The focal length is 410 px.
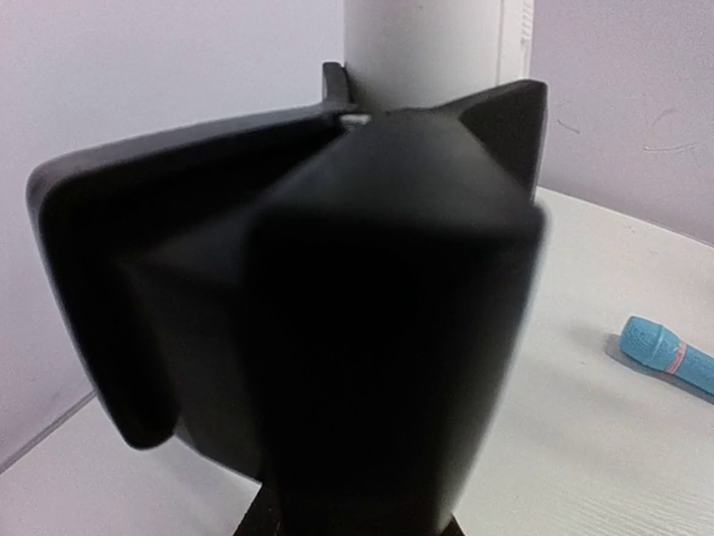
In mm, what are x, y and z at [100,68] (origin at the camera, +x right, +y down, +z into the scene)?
(-232, -180, 293)

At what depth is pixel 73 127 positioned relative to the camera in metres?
0.294

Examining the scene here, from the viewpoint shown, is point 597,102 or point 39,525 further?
point 597,102

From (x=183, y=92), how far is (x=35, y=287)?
24.7cm

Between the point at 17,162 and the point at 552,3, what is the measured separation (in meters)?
0.746

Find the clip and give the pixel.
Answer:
(335, 326)

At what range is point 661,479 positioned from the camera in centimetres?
25.7

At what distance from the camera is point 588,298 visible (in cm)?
44.6

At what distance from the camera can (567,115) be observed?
0.611 m

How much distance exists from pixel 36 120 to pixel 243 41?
0.247m

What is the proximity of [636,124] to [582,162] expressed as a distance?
123 millimetres

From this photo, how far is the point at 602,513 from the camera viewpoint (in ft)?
0.813

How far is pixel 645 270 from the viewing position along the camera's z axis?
47.6 centimetres

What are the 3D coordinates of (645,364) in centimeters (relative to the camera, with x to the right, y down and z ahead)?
(29.7, 10.1, 34.5)

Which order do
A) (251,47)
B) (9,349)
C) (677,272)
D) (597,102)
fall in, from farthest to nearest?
(597,102) > (677,272) > (251,47) > (9,349)

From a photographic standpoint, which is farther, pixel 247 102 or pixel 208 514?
pixel 247 102

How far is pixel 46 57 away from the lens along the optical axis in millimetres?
247

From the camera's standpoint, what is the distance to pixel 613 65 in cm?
51.9
